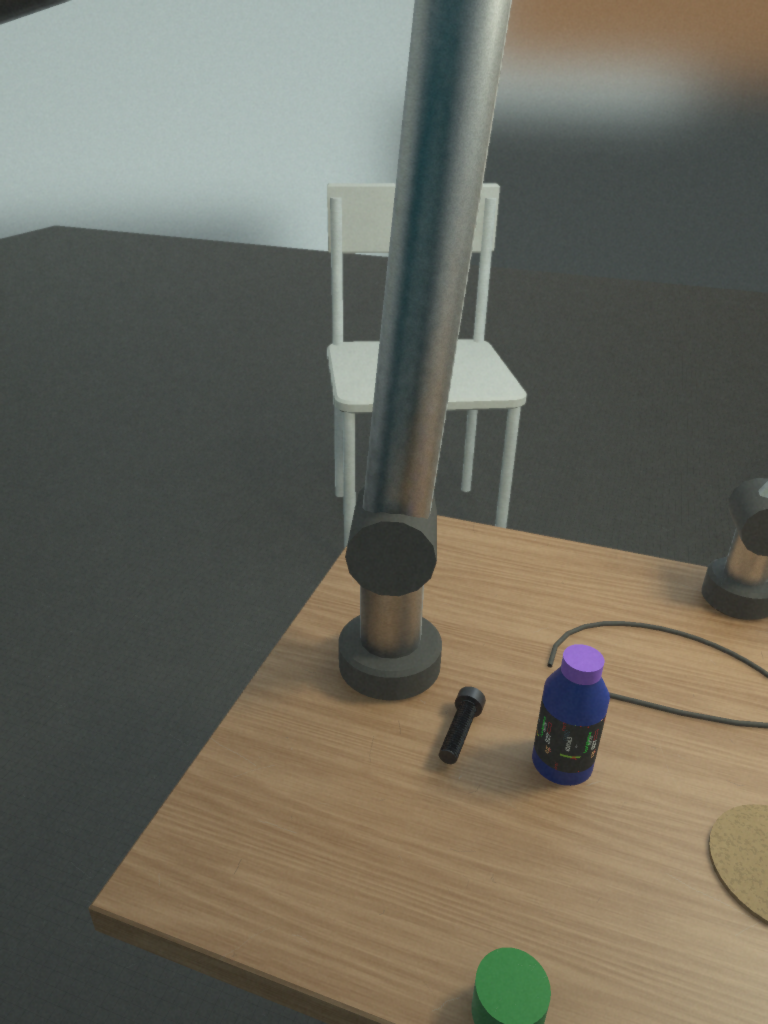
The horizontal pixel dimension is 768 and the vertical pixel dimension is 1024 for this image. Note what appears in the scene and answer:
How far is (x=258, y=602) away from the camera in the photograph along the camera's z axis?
1754 mm

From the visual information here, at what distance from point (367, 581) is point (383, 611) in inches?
1.70

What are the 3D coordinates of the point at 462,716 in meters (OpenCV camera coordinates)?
(0.066, 0.172, 0.623)

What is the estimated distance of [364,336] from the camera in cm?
349.4

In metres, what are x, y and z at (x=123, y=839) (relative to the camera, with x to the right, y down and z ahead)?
(-0.426, 0.536, 1.214)

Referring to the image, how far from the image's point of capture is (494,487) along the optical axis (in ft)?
7.403

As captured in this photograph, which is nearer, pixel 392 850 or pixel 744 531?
pixel 392 850

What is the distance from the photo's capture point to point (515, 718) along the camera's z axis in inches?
25.51

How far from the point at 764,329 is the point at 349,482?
291.7 centimetres

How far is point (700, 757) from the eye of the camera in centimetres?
61.5

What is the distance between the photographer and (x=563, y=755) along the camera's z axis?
0.572m

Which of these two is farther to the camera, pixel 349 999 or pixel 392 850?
pixel 392 850

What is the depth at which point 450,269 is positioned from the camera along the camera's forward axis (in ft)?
1.602

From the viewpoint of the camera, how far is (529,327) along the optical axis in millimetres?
3662

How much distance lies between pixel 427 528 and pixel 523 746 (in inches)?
8.00

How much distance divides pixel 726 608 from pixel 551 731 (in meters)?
0.310

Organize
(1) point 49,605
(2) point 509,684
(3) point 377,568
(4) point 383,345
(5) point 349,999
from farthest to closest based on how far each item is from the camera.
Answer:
(1) point 49,605, (2) point 509,684, (3) point 377,568, (4) point 383,345, (5) point 349,999
